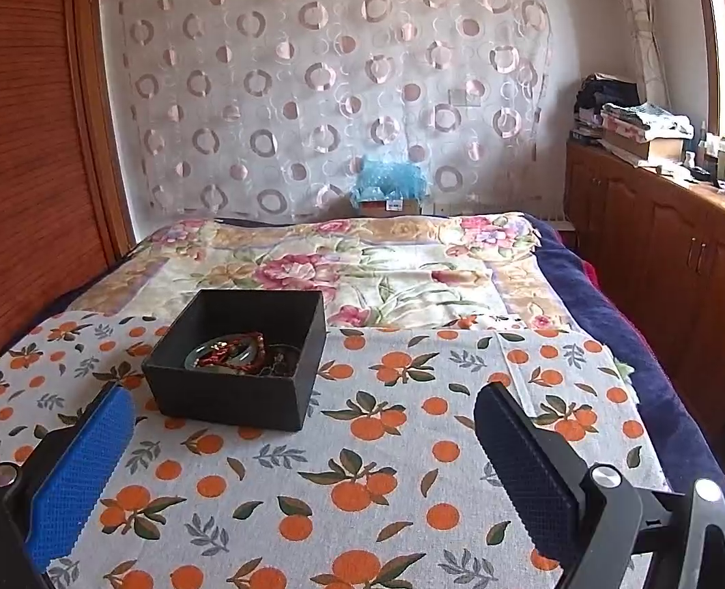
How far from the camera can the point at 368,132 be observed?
6.642 feet

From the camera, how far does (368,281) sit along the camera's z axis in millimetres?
1140

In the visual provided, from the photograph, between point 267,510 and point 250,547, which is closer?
point 250,547

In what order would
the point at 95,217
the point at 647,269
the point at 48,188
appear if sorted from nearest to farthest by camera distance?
the point at 48,188 → the point at 95,217 → the point at 647,269

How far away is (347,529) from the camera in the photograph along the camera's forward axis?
0.237 m

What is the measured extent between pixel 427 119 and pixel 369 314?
138.3 centimetres

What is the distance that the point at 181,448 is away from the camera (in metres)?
0.294

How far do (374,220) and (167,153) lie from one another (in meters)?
1.330

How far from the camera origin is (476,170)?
6.688ft

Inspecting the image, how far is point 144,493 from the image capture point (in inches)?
9.86

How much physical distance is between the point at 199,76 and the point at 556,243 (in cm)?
184.7

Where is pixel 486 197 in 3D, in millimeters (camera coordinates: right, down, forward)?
(657, -494, 2100)

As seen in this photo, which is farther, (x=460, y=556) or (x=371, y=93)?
(x=371, y=93)

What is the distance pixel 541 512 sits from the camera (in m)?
0.074

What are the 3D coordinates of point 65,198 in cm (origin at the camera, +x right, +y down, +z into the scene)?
(-91.2, -29.1, 104.6)

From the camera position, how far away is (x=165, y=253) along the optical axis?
4.220ft

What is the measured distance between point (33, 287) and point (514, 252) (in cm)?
144.9

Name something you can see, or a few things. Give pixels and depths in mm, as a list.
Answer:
- cloth [341, 527]: 238 mm
- box [232, 388]: 294 mm
- jewelry [242, 351]: 359 mm
